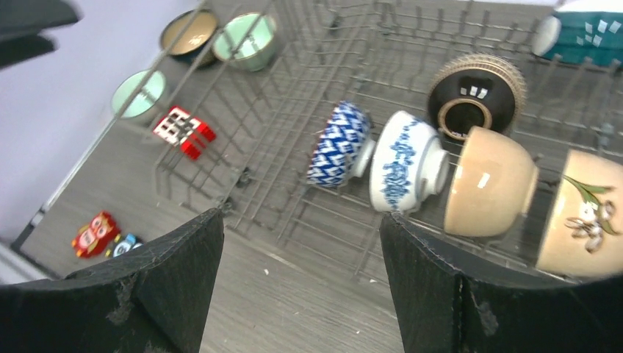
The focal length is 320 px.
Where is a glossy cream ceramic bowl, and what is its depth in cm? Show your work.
Position in the image: (490, 182)
Edge pixels: (478, 237), (506, 136)
Size in pixels = √((506 - 478)² + (237 - 136)²) = 105 px
Real size ≈ 9.8 cm
Depth = focal length × real size / size in pixels = 320 × 9.8 / 105 = 29.9 cm
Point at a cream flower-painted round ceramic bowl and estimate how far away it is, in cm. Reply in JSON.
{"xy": [588, 213], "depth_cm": 24.5}
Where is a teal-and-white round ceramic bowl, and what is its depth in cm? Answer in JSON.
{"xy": [588, 36], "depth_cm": 33.3}
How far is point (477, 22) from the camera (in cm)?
52.0
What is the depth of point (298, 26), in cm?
62.9
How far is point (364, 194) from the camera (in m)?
0.442
